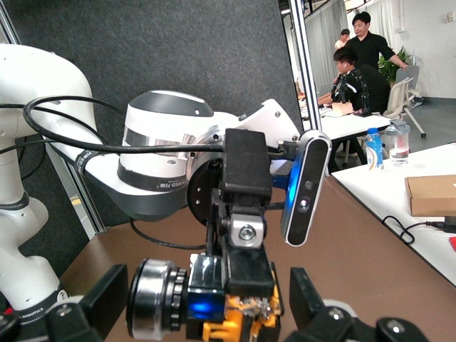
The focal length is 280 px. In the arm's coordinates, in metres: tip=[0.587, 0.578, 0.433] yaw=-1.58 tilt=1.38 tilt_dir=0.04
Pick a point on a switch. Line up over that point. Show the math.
Switch: pixel (214, 303)
Going straight down, the gripper lands at: (215, 282)
Offset right in the picture ~ -0.003 m
Offset up in the picture ~ -0.008 m
Picture right, in the arm's axes = (cos(yaw), sin(yaw)) = (cos(-1.58), sin(-1.58)) = (-0.009, -1.000)
Picture up, in the arm's axes = (-sin(yaw), cos(yaw)) = (1.000, -0.009)
Move = offset right * picture right + offset up * picture up = -0.003 * (-0.009, -1.000) + (-0.008) * (1.000, -0.009) = (-0.008, 0.003) m
Target = tip + move = (0.587, 0.578) + (-0.008, 0.003) = (0.579, 0.581) m
Length of the move = sqrt((-0.008)**2 + 0.003**2) = 0.009 m
Lined up before the move (within 0.02 m)? 0.009 < 0.02, so yes
